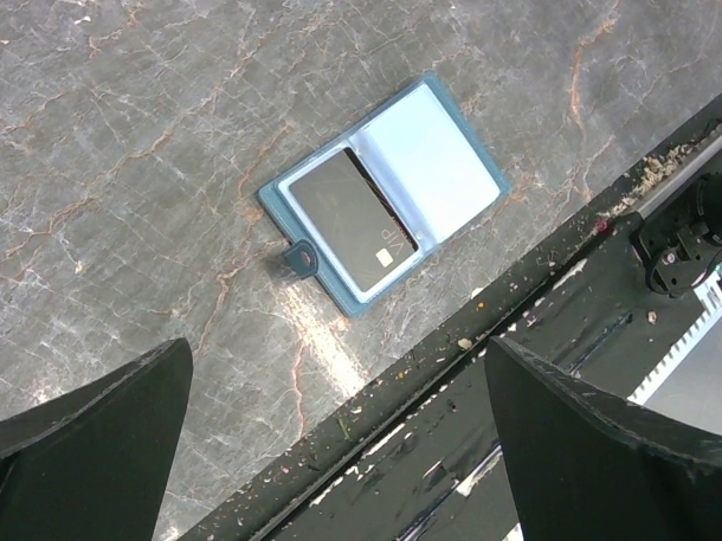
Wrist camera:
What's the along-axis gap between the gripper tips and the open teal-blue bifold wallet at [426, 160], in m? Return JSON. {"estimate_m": 0.213}
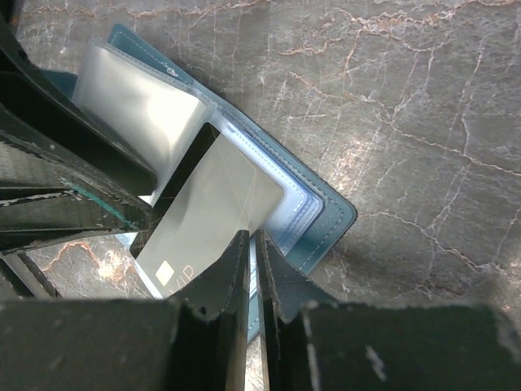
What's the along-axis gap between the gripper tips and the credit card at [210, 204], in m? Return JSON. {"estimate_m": 0.020}
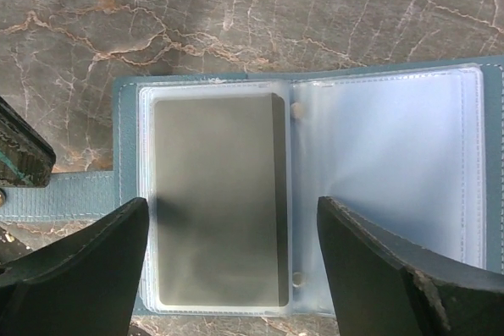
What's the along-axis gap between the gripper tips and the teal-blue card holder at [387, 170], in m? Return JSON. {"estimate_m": 0.008}
